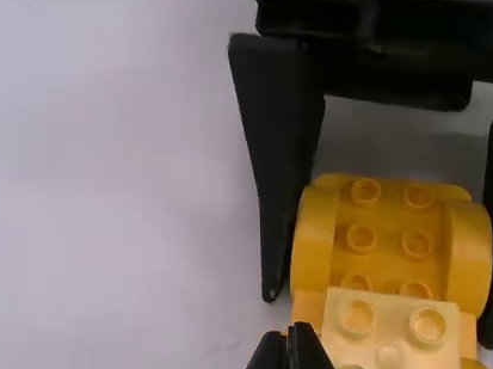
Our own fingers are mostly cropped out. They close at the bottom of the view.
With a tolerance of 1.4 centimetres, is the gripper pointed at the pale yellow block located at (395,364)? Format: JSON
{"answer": false}
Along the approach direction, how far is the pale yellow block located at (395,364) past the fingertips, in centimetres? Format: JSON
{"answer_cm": 0.6}
